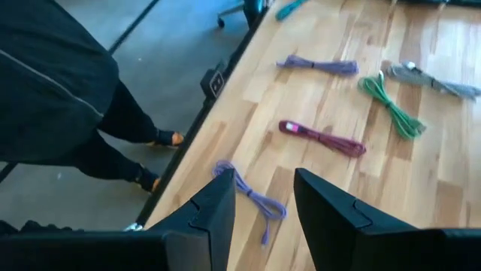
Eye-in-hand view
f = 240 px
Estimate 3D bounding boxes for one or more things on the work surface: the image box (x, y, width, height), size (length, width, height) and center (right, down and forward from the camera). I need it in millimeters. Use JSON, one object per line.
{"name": "maroon cable bundle", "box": [279, 120, 87, 37], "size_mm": [167, 30, 18], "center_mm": [154, 6, 469]}

